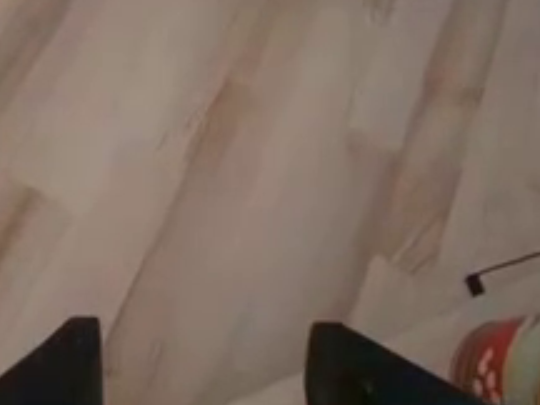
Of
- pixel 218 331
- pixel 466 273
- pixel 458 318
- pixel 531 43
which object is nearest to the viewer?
pixel 458 318

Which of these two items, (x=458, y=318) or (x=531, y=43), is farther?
(x=531, y=43)

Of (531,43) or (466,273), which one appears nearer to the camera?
(466,273)

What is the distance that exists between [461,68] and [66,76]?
31.6 cm

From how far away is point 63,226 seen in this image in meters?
0.462

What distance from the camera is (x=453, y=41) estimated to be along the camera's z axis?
0.659m

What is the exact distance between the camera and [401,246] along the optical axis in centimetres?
57.3

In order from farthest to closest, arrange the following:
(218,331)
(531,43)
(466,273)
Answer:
(531,43), (466,273), (218,331)

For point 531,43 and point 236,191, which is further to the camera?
point 531,43

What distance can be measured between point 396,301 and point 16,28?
303 mm

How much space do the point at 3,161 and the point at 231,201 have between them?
0.479 ft

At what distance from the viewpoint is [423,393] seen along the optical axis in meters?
0.085

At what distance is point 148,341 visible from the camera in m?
0.465

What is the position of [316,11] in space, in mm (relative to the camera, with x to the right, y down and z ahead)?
(31, -139, 603)

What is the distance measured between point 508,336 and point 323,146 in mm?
243

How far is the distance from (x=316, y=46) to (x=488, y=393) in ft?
1.035

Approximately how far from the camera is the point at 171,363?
46.8 cm

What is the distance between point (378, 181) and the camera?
1.907ft

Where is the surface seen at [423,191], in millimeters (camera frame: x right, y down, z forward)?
(106, -8, 597)

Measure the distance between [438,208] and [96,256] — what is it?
258mm

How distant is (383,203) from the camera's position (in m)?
0.577

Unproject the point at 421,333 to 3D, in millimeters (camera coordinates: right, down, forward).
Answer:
(67, 60, 379)

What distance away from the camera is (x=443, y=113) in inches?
24.82
